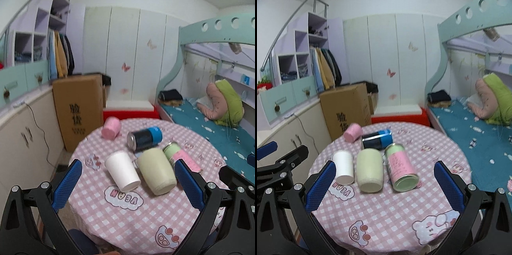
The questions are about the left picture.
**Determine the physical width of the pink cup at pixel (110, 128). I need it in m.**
Around 0.072 meters across.

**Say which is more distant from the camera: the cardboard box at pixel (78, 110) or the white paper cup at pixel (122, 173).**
It would be the cardboard box.

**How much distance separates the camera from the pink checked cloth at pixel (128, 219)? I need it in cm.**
That's 20.7 centimeters.

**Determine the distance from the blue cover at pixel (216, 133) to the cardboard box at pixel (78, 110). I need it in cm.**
It's about 144.9 centimeters.

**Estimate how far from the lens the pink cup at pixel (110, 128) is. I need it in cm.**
Its depth is about 43.5 centimeters.

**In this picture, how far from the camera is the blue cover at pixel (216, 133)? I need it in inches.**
I'd estimate 41.4 inches.

